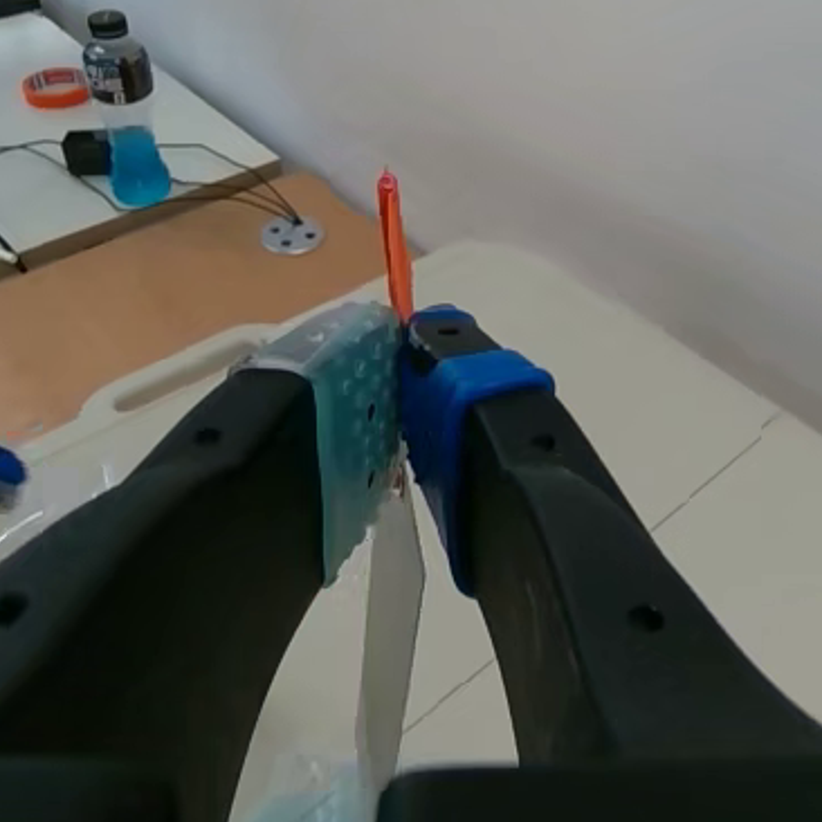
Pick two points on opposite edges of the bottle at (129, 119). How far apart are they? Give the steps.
Actual size ≈ 22.4 cm
Edges: (105, 12), (148, 203)
Apparent size = √((148 - 105)² + (203 - 12)²) = 196 px
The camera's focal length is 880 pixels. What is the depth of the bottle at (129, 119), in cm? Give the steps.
Distance from the camera = focal length · actual size / apparent size = 880 · 22.4 / 196 = 100.6 cm
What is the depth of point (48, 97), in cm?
122.5
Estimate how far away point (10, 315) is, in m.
0.910
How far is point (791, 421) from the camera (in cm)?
57.0
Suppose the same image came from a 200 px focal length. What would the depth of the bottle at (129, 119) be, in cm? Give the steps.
Distance from the camera = focal length · actual size / apparent size = 200 · 22.4 / 196 = 22.9 cm
